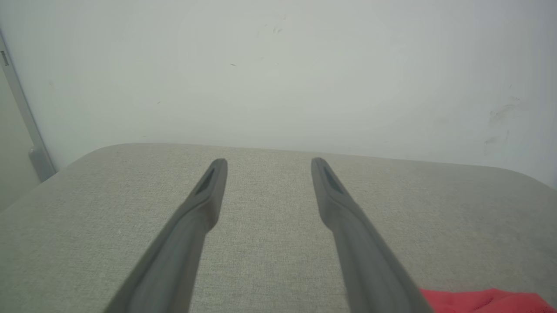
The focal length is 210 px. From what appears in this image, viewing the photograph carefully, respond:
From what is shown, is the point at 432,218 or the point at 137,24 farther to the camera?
the point at 137,24

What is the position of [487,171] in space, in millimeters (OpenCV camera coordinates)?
(489, 57, 481)

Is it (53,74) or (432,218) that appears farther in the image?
(53,74)

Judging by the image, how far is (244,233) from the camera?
10.60 inches

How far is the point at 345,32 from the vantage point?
0.54m

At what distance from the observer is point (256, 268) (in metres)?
0.23

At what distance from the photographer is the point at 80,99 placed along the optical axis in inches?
23.95

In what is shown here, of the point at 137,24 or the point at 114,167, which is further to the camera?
the point at 137,24

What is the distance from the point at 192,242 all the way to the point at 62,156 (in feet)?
3.09

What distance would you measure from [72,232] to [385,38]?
72.3cm

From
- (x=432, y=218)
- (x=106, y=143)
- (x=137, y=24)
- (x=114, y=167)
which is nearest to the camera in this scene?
(x=432, y=218)

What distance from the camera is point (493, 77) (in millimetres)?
597

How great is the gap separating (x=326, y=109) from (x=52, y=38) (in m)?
0.76

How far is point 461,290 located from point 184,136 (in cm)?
68.5

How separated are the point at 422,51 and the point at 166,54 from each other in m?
0.68

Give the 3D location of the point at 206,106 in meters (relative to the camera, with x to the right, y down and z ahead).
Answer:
(-0.206, -0.119, 0.620)

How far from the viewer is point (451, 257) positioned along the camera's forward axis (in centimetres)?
26.1

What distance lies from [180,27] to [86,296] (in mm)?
560

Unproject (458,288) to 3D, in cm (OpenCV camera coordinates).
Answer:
(20.3, 15.8, 22.7)

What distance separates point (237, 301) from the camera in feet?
0.66

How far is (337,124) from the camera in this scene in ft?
2.14

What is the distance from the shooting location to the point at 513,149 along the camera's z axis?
697 mm

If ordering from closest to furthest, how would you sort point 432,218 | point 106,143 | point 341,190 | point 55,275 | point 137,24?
point 341,190 < point 55,275 < point 432,218 < point 137,24 < point 106,143
